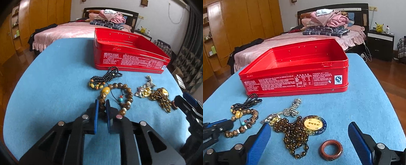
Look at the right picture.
Q1. As seen in the photo, which lies farther from the camera: pixel column 288, row 2 or pixel column 290, row 133?
A1. Pixel column 288, row 2

Q2. Straight-line distance, pixel column 388, row 137 to the gold medallion at column 314, row 124? Measure in cm.
A2. 11.3 centimetres

Q3. Find the distance between the gold medallion at column 314, row 124 and the camera. Measure in cm.
A3. 15.5 centimetres

Q4. How far do you reckon pixel column 278, row 96 is from pixel column 352, row 50? Measure in cm.
A4. 151.8 centimetres

Q5. Give me the depth of pixel column 278, row 96. Measure in cm.
A5. 24.4 centimetres

